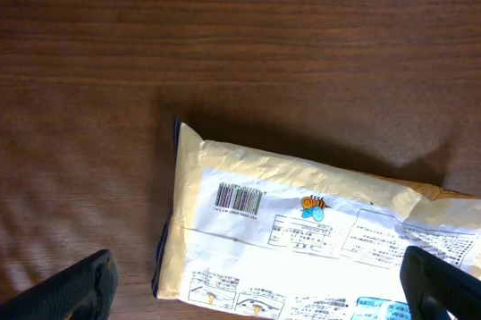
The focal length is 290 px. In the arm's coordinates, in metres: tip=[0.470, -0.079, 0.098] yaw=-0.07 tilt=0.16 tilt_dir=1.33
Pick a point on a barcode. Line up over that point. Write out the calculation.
Barcode: pixel (239, 197)
Where the gripper would land: (256, 184)
Error right in the image ~ -0.009 m
Error up in the image ~ -0.008 m
Image right, in the arm's axes = (cos(yaw), sin(yaw)) = (cos(-0.07), sin(-0.07)) = (0.998, -0.070)
Image up, in the arm's axes = (-sin(yaw), cos(yaw)) = (0.070, 0.998)
Move = error right * image right + error up * image up = -0.009 * (0.998, -0.070) + (-0.008) * (0.070, 0.998) = (-0.010, -0.007) m
New position = tip + move = (0.470, -0.079) + (-0.010, -0.007) = (0.460, -0.086) m
Distance to move = sqrt((-0.010)**2 + (-0.007)**2) = 0.012 m
Lined up before moving (within 0.02 m)? 0.012 < 0.02, so yes
